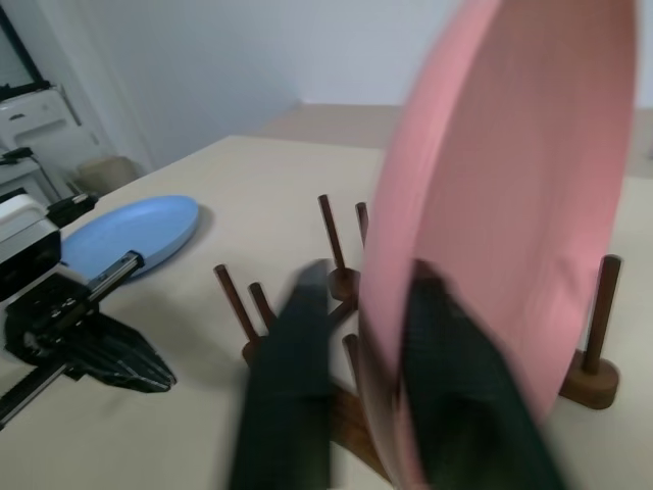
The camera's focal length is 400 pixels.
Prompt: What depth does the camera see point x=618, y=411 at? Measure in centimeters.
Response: I'd estimate 21.4 centimeters.

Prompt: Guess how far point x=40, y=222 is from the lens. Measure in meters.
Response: Looks like 0.207 meters.

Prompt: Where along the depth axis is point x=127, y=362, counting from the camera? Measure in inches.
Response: It's about 8.6 inches away.

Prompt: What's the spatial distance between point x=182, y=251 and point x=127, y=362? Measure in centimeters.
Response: 27.9 centimeters

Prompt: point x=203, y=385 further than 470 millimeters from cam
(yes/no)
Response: no

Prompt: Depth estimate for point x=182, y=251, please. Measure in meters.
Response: 0.485 meters, roughly.

